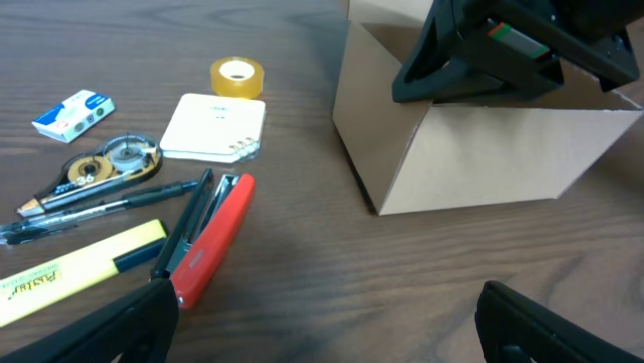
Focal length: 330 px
Answer false or true: in the wrist camera view, the gripper is to the right of the notebook. Answer in JSON. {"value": "true"}
If the notebook were dragged vertically to the bottom of the photo, would the bottom-right quarter contain it? Answer in JSON. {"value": "no"}
